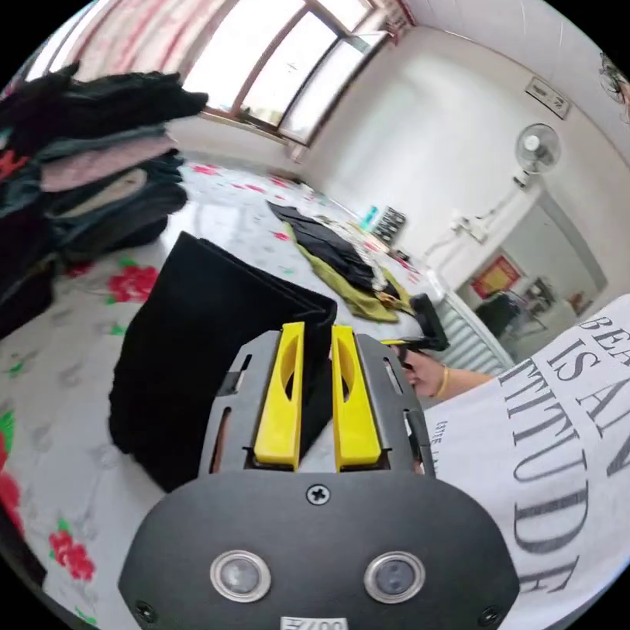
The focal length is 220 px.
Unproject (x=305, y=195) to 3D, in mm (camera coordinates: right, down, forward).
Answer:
(-85, -1011, 1704)

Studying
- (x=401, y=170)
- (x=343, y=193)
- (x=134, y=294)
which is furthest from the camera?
(x=343, y=193)

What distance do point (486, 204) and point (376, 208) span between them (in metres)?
0.905

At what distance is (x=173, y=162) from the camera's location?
35.1 cm

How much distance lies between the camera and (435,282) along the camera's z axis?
1650 millimetres

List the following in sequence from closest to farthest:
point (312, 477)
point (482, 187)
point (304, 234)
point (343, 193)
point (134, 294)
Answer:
point (312, 477)
point (134, 294)
point (304, 234)
point (482, 187)
point (343, 193)

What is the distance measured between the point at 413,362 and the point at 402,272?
119.0 cm

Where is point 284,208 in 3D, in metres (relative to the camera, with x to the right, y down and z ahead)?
(-0.169, -0.589, 1.123)

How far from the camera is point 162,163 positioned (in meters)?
0.331

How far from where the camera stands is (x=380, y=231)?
1771mm

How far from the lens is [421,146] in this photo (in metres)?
1.323

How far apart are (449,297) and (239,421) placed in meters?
1.981

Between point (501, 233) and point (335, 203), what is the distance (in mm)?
1498

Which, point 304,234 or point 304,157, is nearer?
point 304,234

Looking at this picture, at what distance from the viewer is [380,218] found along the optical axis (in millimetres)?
1745

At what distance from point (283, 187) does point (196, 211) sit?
3.764 feet

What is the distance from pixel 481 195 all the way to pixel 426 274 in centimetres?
81.0

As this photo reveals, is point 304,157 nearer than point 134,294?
No

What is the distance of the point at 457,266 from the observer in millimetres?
1524

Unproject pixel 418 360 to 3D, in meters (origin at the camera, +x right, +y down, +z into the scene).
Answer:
(0.189, 0.082, 0.367)

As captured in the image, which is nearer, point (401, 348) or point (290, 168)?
point (401, 348)

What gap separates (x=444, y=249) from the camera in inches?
61.05

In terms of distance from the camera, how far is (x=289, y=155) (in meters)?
1.718
